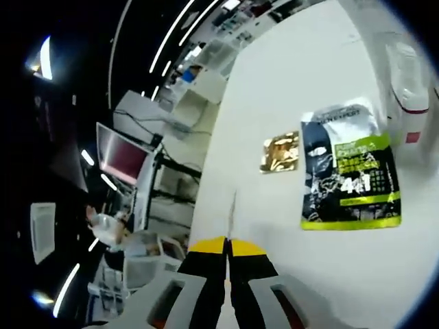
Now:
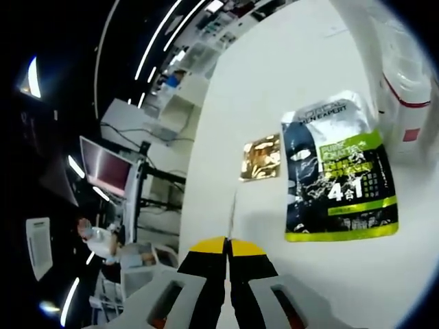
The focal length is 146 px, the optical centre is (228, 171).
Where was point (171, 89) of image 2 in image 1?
[186, 84]
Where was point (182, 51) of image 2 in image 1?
[197, 47]
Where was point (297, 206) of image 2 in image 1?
[312, 197]
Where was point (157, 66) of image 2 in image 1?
[172, 60]
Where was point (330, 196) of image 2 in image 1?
[342, 188]
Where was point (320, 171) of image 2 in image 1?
[334, 166]
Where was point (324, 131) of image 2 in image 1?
[339, 132]
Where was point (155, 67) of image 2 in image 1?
[170, 61]
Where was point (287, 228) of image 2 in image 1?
[303, 216]
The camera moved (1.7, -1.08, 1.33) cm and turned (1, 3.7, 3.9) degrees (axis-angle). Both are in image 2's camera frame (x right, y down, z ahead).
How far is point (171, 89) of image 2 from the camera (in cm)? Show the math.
In image 1: (186, 84)
Lens distortion: too large to triangulate
Depth by eye ≈ 230.6 cm
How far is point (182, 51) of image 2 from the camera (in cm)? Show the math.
In image 1: (197, 47)
Lens distortion: too large to triangulate
Depth by eye ≈ 337.3 cm
